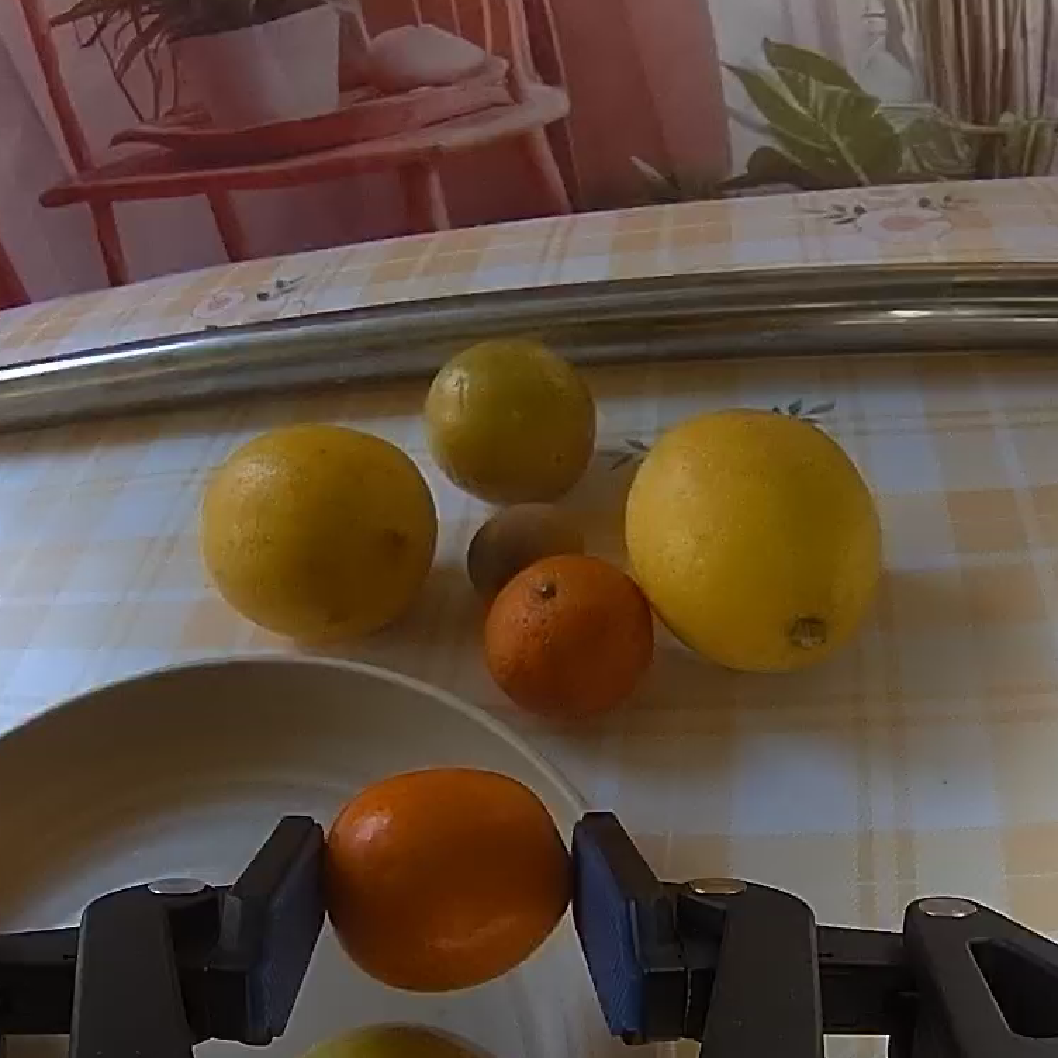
From the camera's view, relative to the lemon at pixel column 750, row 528, the plate at pixel column 156, row 775 is on the left.
The plate at pixel column 156, row 775 is the target; the vertical direction the lemon needs to travel in the image is down.
